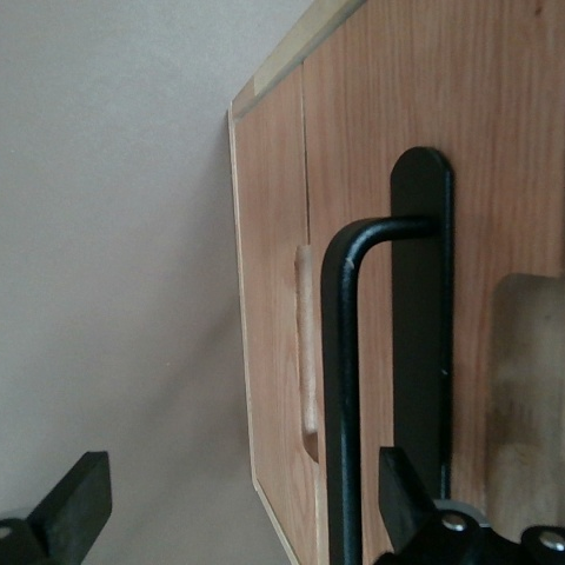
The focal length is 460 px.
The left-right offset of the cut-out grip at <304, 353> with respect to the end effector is 0.028 meters to the right.
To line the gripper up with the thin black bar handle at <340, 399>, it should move 0.031 meters to the right and 0.025 meters up.
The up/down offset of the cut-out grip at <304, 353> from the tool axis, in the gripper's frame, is 0.003 meters up.
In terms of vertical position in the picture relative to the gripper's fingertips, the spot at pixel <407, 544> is further down.
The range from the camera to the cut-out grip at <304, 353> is 0.248 meters.
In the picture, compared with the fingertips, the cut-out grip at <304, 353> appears higher.
